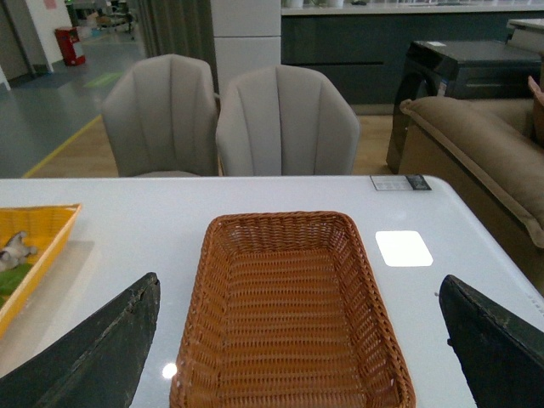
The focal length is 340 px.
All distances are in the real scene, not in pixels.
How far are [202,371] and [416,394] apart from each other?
252 millimetres

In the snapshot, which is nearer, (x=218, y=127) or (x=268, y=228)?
(x=268, y=228)

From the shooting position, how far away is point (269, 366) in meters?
0.413

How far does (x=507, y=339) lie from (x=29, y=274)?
56.8cm

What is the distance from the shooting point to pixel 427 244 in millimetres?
638

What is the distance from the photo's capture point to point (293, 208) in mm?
725

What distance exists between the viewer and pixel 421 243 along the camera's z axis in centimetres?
63.8

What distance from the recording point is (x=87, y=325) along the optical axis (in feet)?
0.245

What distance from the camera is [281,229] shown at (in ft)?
1.898

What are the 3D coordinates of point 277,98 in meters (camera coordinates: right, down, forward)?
(0.016, -0.335, 1.031)

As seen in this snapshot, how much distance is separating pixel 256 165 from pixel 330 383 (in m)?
0.788

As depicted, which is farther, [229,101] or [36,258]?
[229,101]

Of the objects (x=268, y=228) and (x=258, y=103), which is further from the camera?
(x=258, y=103)

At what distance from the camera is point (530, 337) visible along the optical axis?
7.2 cm

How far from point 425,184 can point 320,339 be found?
0.552m

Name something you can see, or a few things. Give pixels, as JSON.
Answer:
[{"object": "brown sofa", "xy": [476, 144]}]

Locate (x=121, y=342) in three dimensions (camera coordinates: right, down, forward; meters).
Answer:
(-0.035, 0.031, 0.078)

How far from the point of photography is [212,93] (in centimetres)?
117.9
